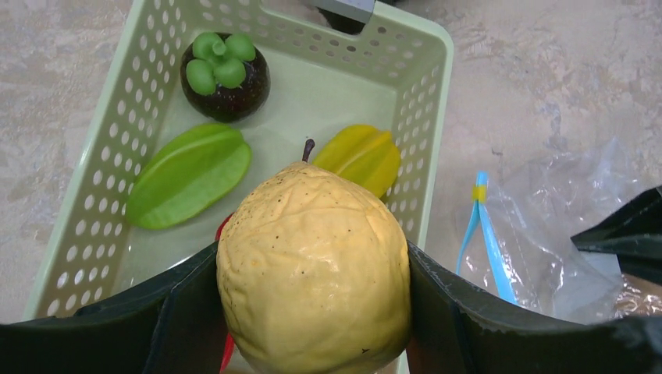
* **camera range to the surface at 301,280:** 0.087m
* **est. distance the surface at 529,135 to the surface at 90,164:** 0.383m
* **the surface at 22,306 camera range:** 0.235m
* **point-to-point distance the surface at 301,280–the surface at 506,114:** 0.339m
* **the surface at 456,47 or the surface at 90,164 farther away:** The surface at 456,47
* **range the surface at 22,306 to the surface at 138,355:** 0.253m
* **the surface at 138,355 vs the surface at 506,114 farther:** The surface at 506,114
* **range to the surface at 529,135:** 0.354m
